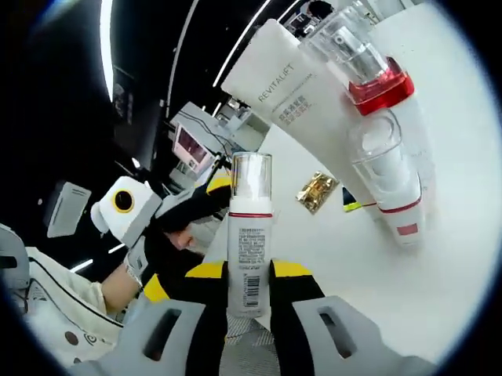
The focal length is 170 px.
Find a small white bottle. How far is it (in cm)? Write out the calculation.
Location: (249, 215)
Endpoints: (228, 234), (270, 236)
Span in pixels = sqrt((270 - 228)^2 + (236 - 234)^2) = 42 px
True span ≈ 2.6 cm
Depth = focal length * true span / span in pixels = 170 * 2.6 / 42 = 10.5 cm
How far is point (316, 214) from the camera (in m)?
0.226
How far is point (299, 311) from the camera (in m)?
0.051
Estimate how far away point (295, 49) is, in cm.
6.2
